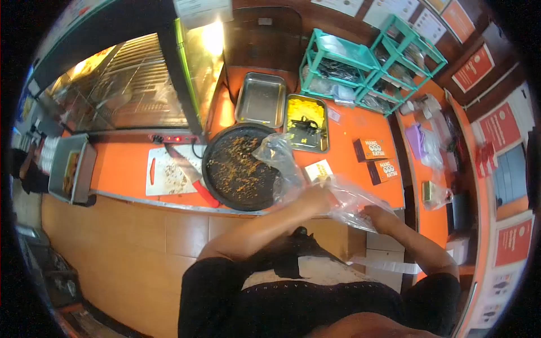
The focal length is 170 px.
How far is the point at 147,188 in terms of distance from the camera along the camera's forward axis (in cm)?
58.3

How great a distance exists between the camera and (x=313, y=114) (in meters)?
0.831

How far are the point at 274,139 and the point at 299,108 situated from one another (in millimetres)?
312

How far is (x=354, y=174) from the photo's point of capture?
2.603ft

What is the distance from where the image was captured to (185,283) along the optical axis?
9.55 inches

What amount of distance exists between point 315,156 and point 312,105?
289 millimetres

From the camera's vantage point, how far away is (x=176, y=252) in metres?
1.264

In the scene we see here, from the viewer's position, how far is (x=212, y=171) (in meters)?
0.625

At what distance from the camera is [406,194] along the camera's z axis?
110.0 centimetres

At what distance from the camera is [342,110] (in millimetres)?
889

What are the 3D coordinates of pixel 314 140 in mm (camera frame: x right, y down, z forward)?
(181, -147, 810)

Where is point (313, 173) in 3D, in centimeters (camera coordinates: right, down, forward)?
(14.8, 1.3, 68.6)

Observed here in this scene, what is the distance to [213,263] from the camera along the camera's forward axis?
0.871 feet

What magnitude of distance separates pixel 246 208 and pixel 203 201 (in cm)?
17.0

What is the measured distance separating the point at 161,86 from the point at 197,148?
38.1 cm

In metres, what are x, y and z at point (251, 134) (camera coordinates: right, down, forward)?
(-0.102, -0.151, 0.712)

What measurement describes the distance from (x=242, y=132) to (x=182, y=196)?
1.178ft

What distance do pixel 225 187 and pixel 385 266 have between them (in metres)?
1.088
